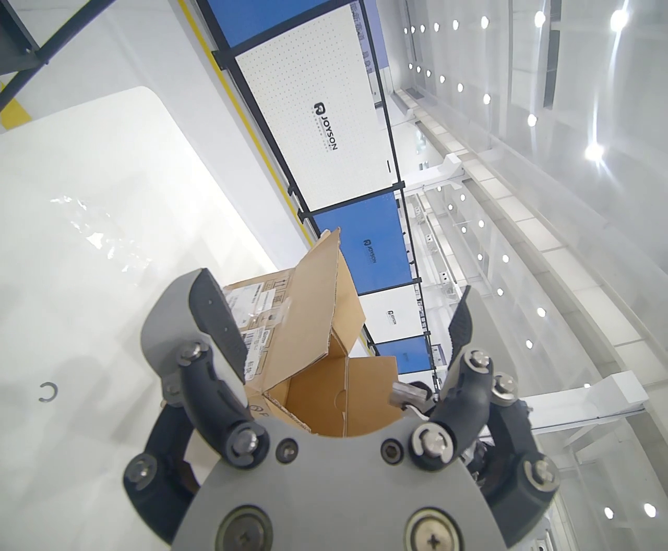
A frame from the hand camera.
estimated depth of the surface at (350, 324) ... 0.64 m
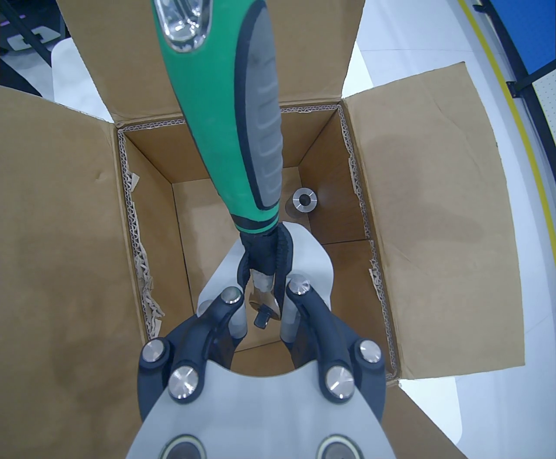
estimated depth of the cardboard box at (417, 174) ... 0.20 m
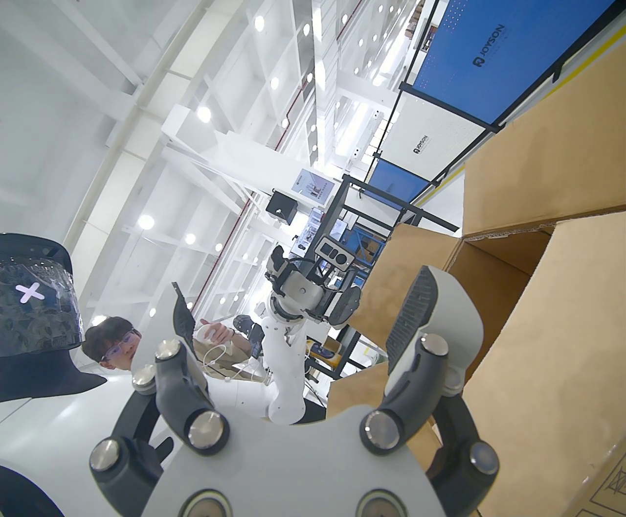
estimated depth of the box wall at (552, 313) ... 0.16 m
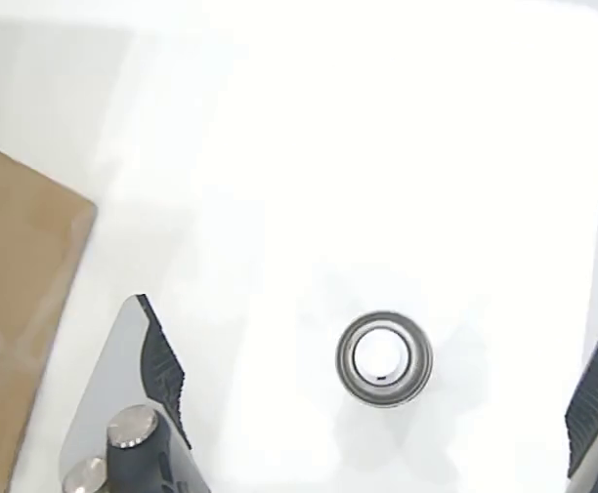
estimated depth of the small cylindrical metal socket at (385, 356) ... 0.19 m
